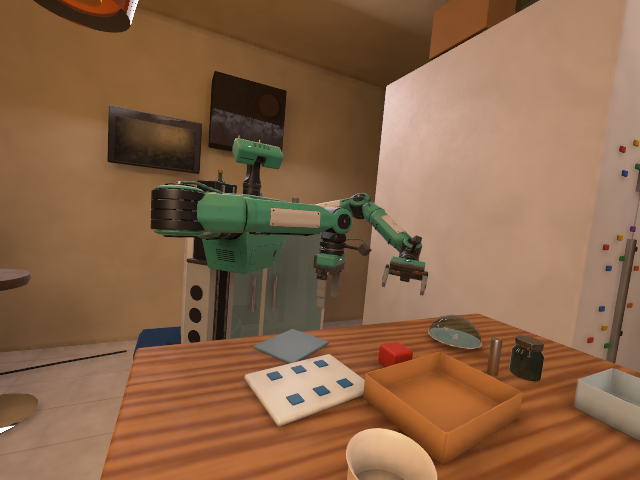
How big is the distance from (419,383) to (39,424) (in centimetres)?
201.0

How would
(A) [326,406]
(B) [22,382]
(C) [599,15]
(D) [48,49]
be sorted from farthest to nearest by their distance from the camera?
(D) [48,49]
(B) [22,382]
(C) [599,15]
(A) [326,406]

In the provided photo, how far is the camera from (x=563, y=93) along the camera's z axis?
1.134 m

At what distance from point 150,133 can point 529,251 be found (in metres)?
2.610

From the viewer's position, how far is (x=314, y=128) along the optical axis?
3042 millimetres

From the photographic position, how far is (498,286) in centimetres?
133.1

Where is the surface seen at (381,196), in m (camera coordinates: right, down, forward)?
(0.443, -0.313, 2.121)

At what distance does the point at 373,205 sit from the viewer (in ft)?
4.184

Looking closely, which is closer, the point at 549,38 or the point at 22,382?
the point at 549,38

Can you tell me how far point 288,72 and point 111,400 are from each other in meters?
2.964

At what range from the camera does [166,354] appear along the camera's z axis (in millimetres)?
678

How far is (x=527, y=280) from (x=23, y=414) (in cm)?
256.8

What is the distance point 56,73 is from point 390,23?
8.160 ft

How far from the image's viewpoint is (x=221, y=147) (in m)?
2.564

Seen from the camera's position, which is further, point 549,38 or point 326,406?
point 549,38

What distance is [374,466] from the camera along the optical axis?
16.19 inches

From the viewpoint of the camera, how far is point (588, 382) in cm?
62.2

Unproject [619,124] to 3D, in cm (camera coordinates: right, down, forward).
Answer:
(107.0, -41.3, 105.3)

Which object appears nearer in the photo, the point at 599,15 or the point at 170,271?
the point at 599,15

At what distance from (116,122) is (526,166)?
265.1 cm

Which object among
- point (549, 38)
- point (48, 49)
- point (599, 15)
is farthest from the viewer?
point (48, 49)

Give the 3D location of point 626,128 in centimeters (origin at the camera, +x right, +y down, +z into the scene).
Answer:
(112.1, -40.8, 107.9)

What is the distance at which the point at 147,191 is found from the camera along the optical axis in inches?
97.06
